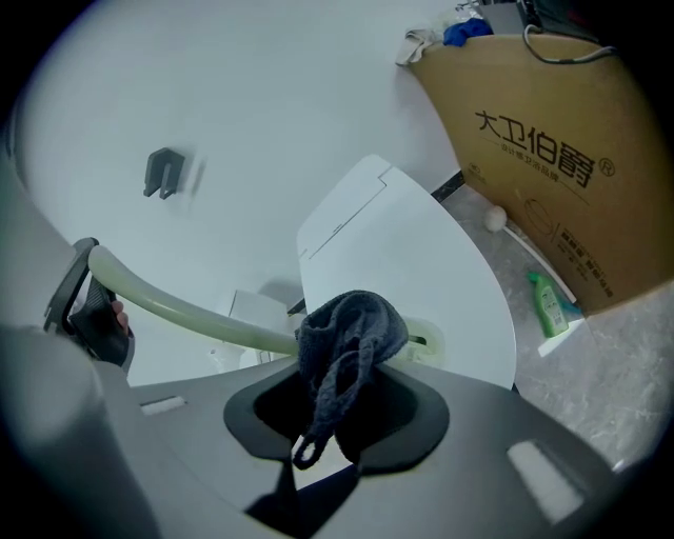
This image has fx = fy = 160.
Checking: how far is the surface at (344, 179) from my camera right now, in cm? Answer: 47.3 centimetres.
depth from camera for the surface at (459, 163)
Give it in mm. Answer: 534 millimetres.
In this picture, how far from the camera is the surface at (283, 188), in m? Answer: 0.566 metres.
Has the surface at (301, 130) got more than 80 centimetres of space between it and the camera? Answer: No.
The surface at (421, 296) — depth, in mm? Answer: 225 millimetres.
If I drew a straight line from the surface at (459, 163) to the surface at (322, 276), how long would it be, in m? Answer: 0.811 metres.
